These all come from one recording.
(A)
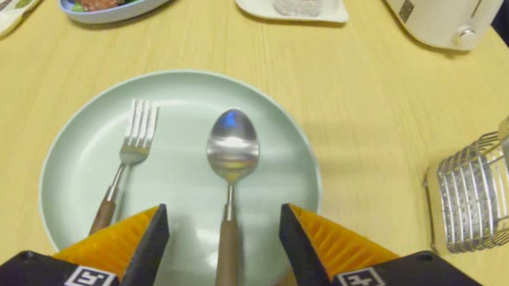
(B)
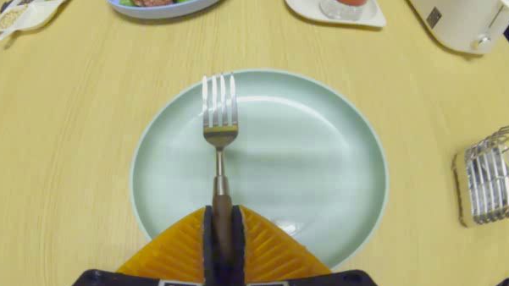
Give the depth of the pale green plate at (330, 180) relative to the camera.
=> roughly 230 millimetres
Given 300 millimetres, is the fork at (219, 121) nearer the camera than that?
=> yes
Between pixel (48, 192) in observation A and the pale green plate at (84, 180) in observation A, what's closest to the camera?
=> pixel (48, 192) in observation A
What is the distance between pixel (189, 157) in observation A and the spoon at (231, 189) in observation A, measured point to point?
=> roughly 44 millimetres
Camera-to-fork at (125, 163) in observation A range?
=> roughly 198 millimetres
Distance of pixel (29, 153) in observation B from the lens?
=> roughly 217 millimetres
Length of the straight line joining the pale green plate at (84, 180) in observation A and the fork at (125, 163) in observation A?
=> roughly 41 millimetres
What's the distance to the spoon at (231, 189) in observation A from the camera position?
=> roughly 197 millimetres
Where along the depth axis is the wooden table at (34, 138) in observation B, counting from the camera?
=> roughly 224 millimetres
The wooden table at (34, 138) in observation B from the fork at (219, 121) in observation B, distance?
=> roughly 212 millimetres
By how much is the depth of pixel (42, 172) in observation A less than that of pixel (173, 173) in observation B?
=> 57 millimetres
